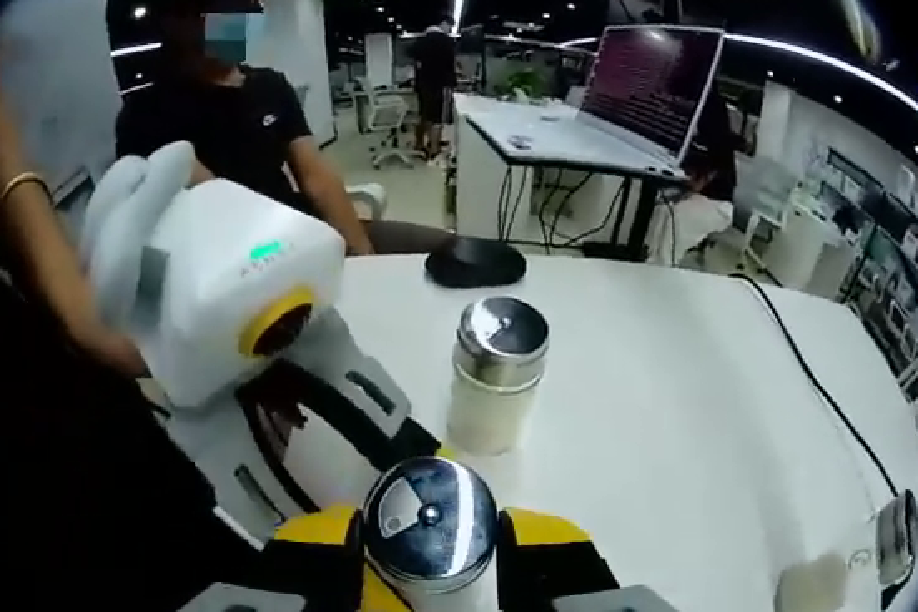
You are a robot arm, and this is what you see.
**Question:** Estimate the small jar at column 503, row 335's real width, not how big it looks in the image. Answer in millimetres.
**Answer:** 42 millimetres

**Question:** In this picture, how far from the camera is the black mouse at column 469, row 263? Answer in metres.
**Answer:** 0.33 metres

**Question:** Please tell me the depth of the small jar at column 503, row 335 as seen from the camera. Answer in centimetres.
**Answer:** 16 centimetres

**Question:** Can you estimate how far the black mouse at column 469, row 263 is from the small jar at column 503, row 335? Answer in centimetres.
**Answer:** 19 centimetres

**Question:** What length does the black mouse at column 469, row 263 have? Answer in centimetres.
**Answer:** 10 centimetres

